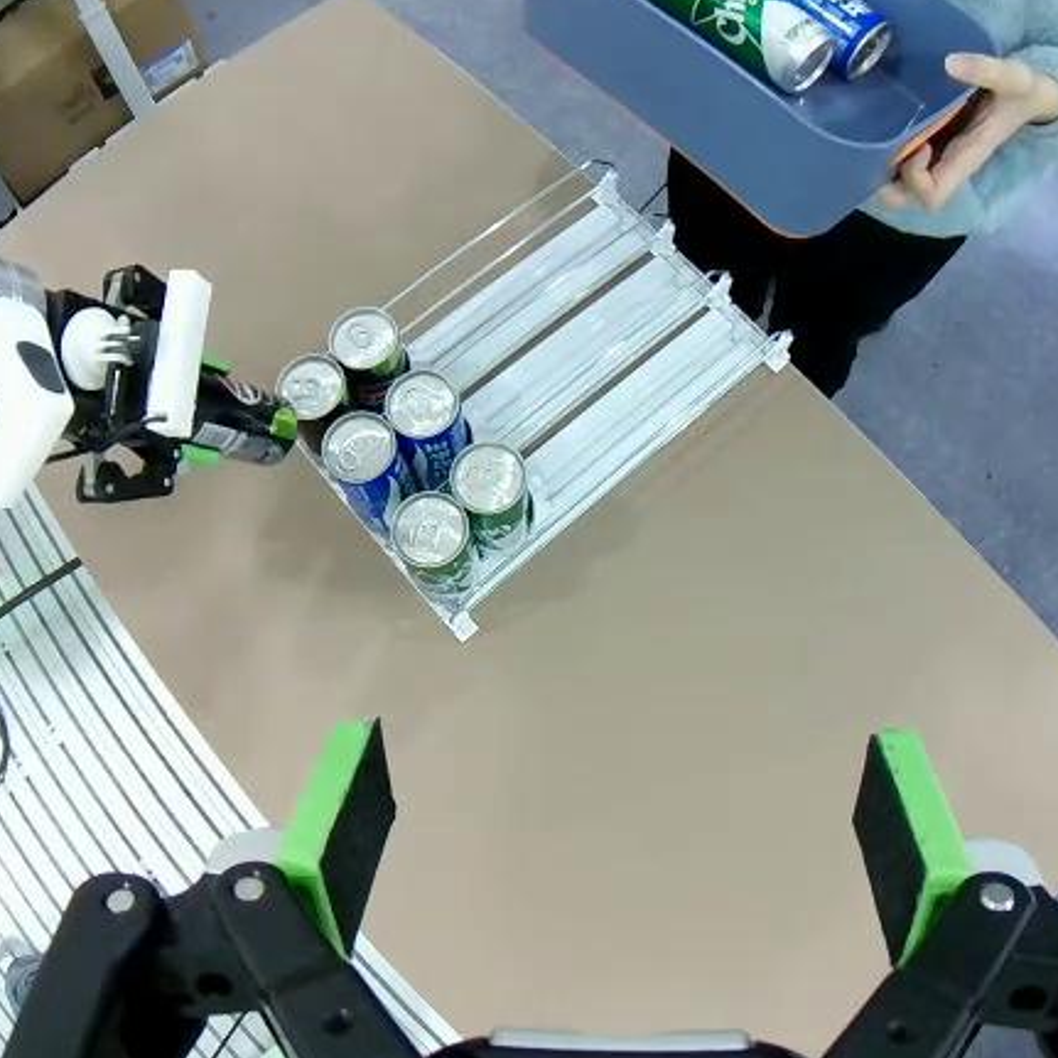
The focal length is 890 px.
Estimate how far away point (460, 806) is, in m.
0.656
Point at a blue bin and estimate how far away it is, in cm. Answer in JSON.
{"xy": [803, 158], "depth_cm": 49.0}
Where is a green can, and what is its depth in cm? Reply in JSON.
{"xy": [722, 1], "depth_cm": 53.6}
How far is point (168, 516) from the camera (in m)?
0.706
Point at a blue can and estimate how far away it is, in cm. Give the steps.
Pixel: (423, 403)
Edges: (401, 442), (463, 413)
Apparent span = √((463 - 401)² + (442 - 413)²) = 68 px
True span ≈ 4.8 cm
Distance = focal length × true span / apparent span = 890 × 4.8 / 68 = 62.8 cm
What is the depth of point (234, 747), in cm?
65.7
